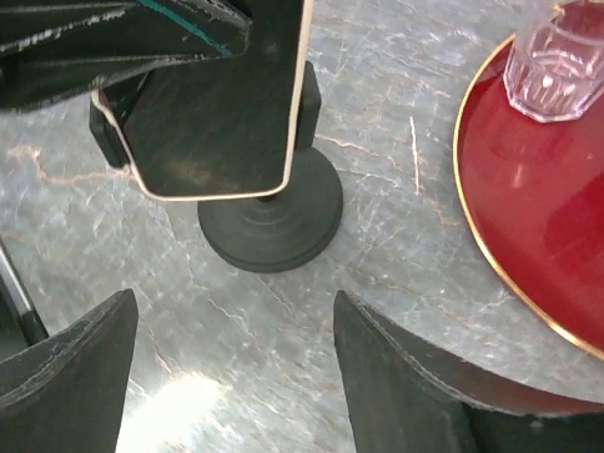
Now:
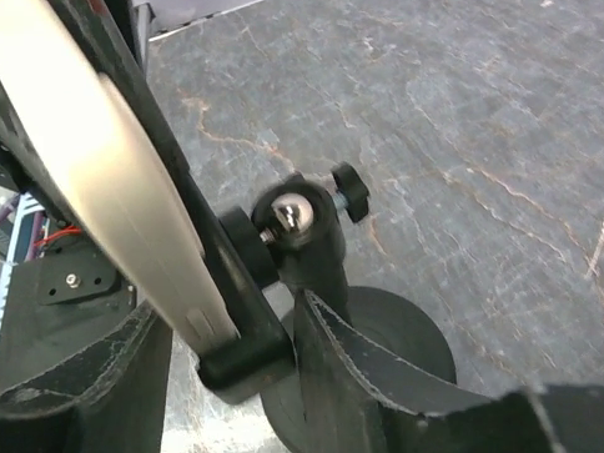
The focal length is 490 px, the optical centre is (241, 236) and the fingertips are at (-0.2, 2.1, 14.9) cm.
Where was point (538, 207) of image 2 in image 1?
[365, 150]
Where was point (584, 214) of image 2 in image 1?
[397, 144]
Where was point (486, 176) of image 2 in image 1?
[317, 137]
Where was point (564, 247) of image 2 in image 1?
[394, 176]
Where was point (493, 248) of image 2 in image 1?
[347, 196]
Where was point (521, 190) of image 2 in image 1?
[347, 140]
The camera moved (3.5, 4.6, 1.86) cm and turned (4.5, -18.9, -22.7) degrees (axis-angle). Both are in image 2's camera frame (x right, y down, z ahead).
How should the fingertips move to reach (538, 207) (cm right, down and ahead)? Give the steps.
In image 1: (365, 150)
Lens distortion: small
Corrected for the turn = (365, 150) rotated by (-4.5, 18.9, 22.7) degrees = (576, 276)
Parallax in y = 276 - 207 = 69 px
Pixels from centre = 276 - 236 = 40 px
Depth = (focal length * move down - pixels from centre * move ahead) / parallax = (490 * 4.6 - 40 * 1.86) / 69 = (2254 - 74.4) / 69 = 2179.6 / 69 = 31.6 cm
Right of the camera: about 19.4 cm
Down from the camera: about -1.9 cm
Offset = (right, down, depth) - fingertips = (19.4, -1.9, 31.6) - (-0.2, 2.1, 14.9) = (19.6, -4.0, 16.7) cm
If I closed now, would that point be between the fingertips? no
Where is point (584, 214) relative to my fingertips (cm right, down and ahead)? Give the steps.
In image 1: (397, 144)
Lens distortion: small
Corrected for the turn = (397, 144) rotated by (-4.5, 18.9, 22.7) degrees = (620, 284)
Parallax in y = 284 - 214 = 70 px
Pixels from centre = 284 - 236 = 48 px
Depth = (focal length * move down - pixels from centre * move ahead) / parallax = (490 * 4.6 - 48 * 1.86) / 70 = (2254 - 89.28) / 70 = 2164.72 / 70 = 30.9 cm
Right of the camera: about 22.0 cm
Down from the camera: about -1.5 cm
Offset = (right, down, depth) - fingertips = (22.0, -1.5, 30.9) - (-0.2, 2.1, 14.9) = (22.2, -3.6, 16.0) cm
If I closed now, would that point be between the fingertips? no
